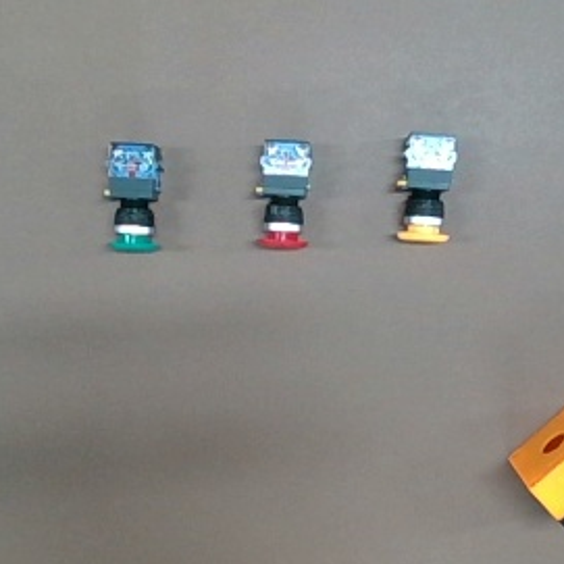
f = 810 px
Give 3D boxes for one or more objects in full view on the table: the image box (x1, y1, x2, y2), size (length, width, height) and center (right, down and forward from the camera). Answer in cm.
1. orange and black block: [395, 133, 458, 243], [7.5, 3.8, 2.9], [10.6, -6.8, 60.1] cm

